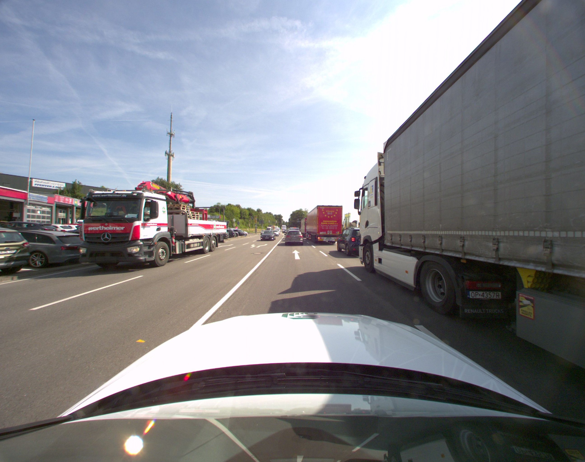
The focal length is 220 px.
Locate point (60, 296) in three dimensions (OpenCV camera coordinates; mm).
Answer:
(-5644, 1573, 5242)

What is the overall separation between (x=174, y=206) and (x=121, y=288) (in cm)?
566

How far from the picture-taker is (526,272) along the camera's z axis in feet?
8.48

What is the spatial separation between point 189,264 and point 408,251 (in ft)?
28.5

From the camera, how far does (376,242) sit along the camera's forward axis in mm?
6992

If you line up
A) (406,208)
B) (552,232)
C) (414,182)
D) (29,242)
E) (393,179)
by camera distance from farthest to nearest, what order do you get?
1. (29,242)
2. (393,179)
3. (406,208)
4. (414,182)
5. (552,232)

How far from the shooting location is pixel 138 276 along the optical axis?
294 inches

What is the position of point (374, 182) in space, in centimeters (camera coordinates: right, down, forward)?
(258, -155, 725)

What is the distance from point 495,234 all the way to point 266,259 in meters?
9.32

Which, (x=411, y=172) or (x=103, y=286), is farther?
(x=103, y=286)

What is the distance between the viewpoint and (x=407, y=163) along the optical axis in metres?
4.93

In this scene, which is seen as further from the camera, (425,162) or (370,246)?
(370,246)

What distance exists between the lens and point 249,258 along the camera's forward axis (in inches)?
447

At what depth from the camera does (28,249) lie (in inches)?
306

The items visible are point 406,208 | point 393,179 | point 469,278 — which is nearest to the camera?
point 469,278

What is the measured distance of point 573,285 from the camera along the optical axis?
2425 mm

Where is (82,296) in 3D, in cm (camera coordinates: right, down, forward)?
(-510, 157, 522)

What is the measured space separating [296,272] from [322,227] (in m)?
14.8

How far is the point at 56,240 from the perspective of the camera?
9.21 m

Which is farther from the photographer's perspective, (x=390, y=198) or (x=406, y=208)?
(x=390, y=198)

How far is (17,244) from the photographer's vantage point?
7.48 meters

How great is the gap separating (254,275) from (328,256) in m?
5.88

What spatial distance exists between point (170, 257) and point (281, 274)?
5988 mm
